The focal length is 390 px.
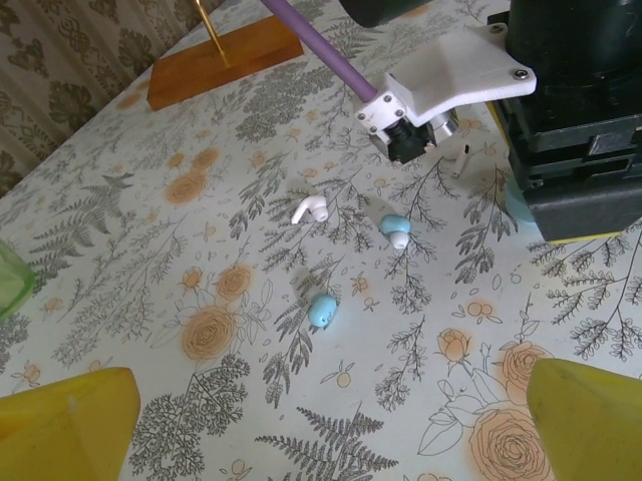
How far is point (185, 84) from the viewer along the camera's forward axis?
50.0cm

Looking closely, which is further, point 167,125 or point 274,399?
point 167,125

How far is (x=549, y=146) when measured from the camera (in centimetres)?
15.5

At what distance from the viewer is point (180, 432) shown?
232 mm

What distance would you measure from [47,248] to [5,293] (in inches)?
2.78

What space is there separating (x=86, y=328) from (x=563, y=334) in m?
0.330

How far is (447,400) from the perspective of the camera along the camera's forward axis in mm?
204

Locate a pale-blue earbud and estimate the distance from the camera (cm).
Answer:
(321, 309), 24.2 cm

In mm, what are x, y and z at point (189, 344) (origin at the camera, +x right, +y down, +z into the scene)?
(-94, 71, 270)

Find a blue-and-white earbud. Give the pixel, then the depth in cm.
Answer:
[395,227], 27.0 cm

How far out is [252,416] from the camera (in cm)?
22.6

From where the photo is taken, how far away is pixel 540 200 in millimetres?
176

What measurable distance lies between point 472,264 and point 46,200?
46.2cm

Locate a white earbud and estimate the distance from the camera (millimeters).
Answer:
(311, 207), 306 millimeters

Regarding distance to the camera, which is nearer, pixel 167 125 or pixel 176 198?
pixel 176 198

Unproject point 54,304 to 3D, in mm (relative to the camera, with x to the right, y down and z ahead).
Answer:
(-231, 54, 332)

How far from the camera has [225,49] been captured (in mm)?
536

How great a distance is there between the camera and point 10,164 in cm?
49.7

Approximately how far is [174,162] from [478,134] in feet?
1.009

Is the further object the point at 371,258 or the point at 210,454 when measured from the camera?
the point at 371,258
